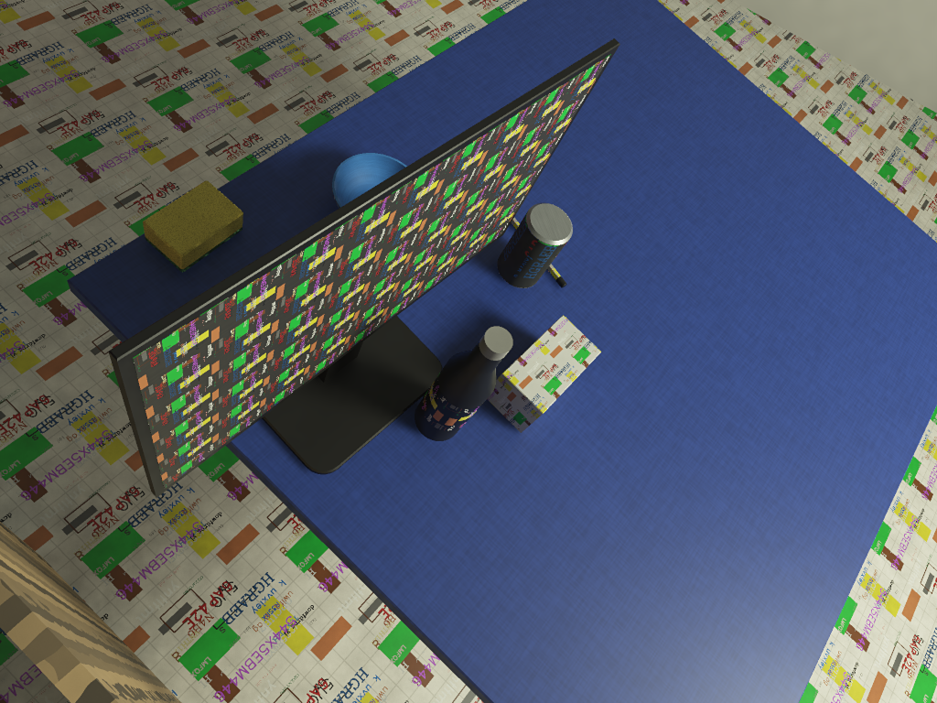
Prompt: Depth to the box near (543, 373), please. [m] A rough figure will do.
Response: Roughly 0.90 metres.

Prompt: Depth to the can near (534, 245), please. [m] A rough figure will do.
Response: Roughly 0.95 metres.

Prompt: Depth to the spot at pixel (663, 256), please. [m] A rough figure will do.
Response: Roughly 1.15 metres.

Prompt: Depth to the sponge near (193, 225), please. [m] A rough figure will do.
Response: Roughly 0.88 metres.

